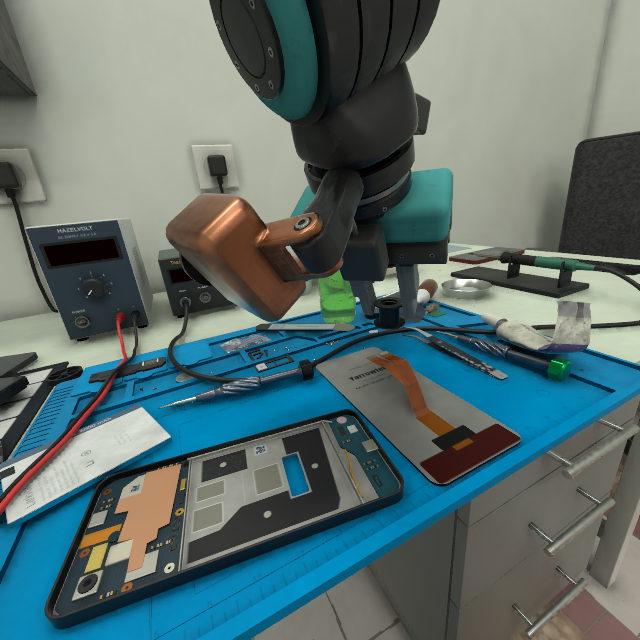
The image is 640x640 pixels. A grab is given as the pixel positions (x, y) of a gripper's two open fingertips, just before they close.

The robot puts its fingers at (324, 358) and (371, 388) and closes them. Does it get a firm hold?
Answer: No

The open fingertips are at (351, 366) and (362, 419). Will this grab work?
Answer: No

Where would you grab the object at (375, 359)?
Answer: [[366, 370], [433, 403]]

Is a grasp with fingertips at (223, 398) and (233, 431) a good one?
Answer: No

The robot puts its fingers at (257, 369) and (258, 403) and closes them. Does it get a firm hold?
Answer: Yes

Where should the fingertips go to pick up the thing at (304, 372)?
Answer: [[257, 371], [270, 396]]

